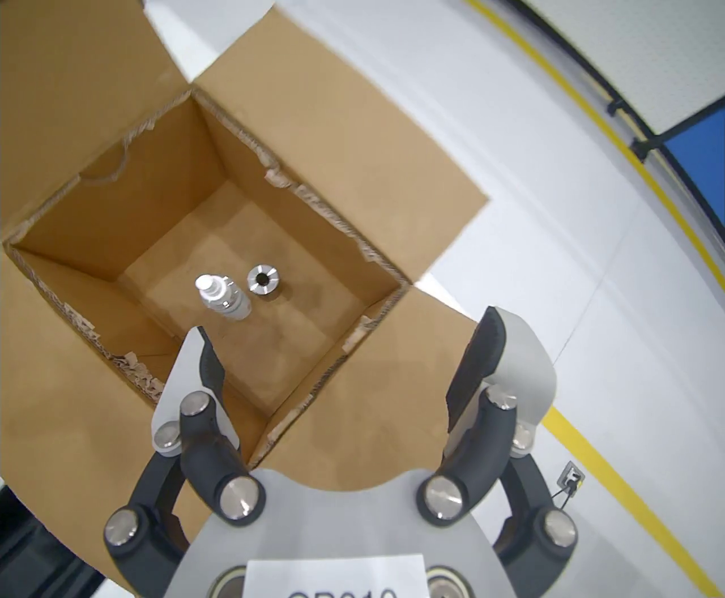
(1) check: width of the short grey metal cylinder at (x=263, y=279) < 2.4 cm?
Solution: nope
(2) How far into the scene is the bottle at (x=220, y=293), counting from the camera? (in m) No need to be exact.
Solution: It's about 0.28 m away.
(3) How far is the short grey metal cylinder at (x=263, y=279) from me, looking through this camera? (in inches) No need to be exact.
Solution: That's 14 in.
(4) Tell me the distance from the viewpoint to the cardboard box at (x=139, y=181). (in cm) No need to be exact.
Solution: Close to 29 cm.
